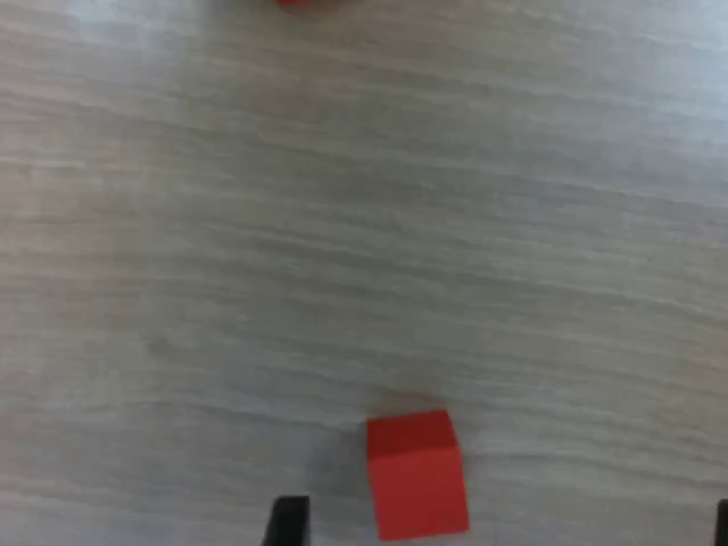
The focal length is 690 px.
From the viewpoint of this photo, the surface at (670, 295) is 20.7 cm away.
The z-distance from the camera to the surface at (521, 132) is 19.6 cm.
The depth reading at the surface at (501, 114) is 19.5 cm.
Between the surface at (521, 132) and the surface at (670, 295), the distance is 6.6 cm.
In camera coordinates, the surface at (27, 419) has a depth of 21.1 cm.
